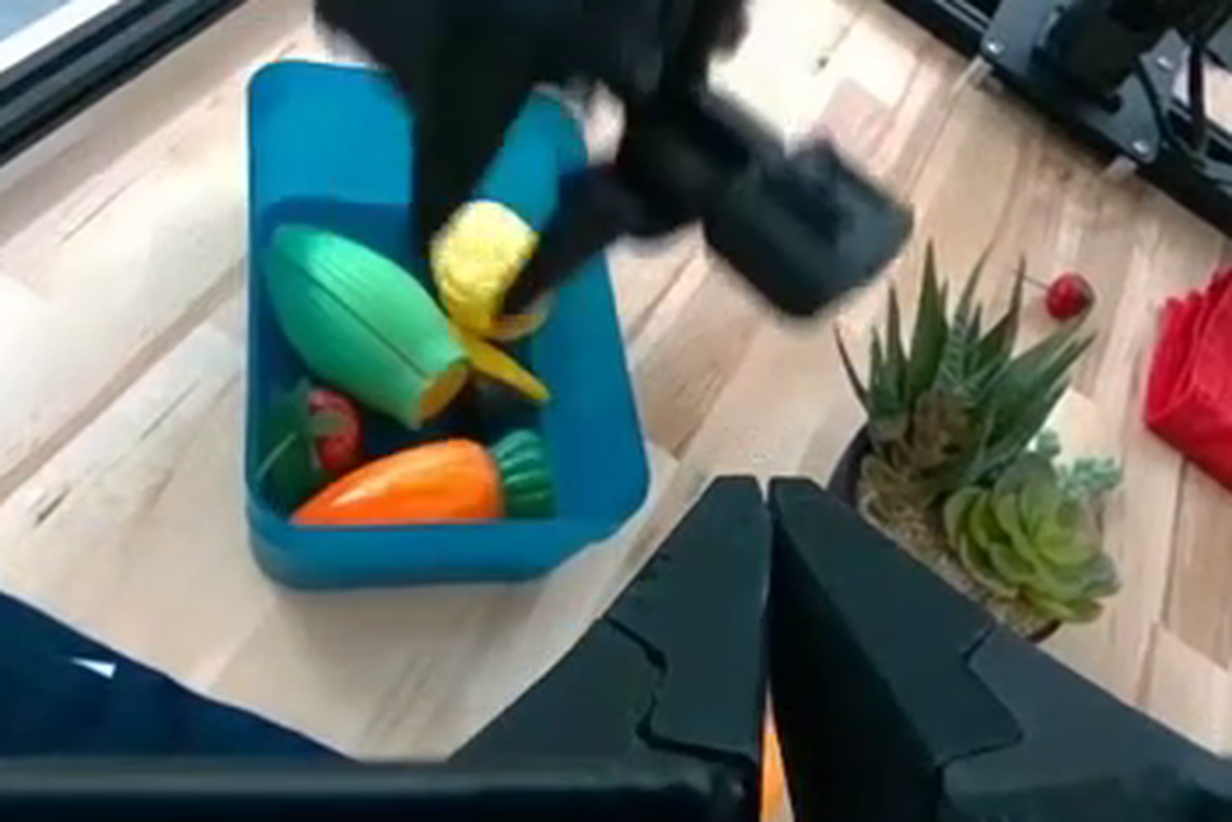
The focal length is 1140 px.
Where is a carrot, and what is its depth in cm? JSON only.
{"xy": [456, 480], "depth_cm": 37.8}
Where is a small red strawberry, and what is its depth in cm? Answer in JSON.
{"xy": [1065, 292], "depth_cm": 60.1}
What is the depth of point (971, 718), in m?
0.062
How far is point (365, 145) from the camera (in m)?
0.450
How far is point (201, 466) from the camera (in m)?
0.388
